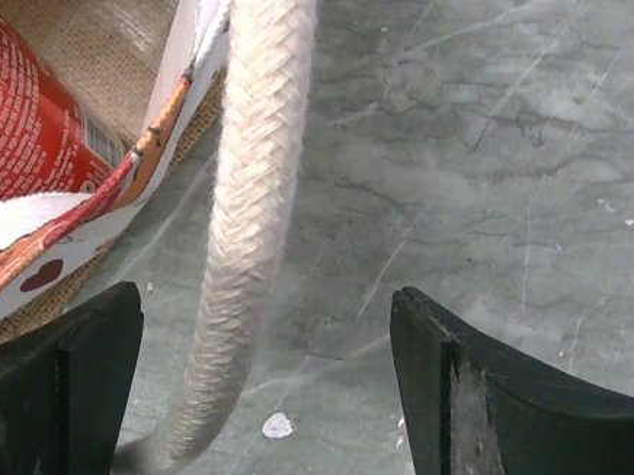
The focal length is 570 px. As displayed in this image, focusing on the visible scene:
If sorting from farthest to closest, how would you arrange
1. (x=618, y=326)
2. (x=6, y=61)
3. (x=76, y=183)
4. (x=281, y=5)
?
1. (x=618, y=326)
2. (x=76, y=183)
3. (x=6, y=61)
4. (x=281, y=5)

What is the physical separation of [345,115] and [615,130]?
9.2 cm

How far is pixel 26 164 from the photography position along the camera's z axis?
13.9cm

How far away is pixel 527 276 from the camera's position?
198 millimetres

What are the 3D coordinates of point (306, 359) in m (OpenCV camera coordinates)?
(-0.004, 0.043, 0.204)

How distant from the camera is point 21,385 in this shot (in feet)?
0.275

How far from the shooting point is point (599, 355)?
0.641 ft

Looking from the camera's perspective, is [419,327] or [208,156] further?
[208,156]

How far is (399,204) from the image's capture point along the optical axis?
7.99 inches

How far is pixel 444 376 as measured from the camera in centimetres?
9.7

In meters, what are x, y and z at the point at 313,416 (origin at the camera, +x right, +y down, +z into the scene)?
(-0.002, 0.063, 0.203)

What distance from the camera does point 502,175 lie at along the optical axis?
0.658 ft

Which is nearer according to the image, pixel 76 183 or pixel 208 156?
pixel 76 183

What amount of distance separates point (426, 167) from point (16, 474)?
0.522 ft

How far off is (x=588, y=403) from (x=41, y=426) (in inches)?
3.08

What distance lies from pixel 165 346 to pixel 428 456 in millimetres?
126

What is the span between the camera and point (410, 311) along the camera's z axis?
126 mm

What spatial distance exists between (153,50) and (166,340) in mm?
109

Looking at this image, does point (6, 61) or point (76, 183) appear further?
point (76, 183)

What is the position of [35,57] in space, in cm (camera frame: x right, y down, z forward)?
(-7.6, -4.8, 14.8)

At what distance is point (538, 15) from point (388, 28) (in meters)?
0.052

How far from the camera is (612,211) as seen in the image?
0.197m

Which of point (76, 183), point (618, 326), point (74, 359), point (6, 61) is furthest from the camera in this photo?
point (618, 326)
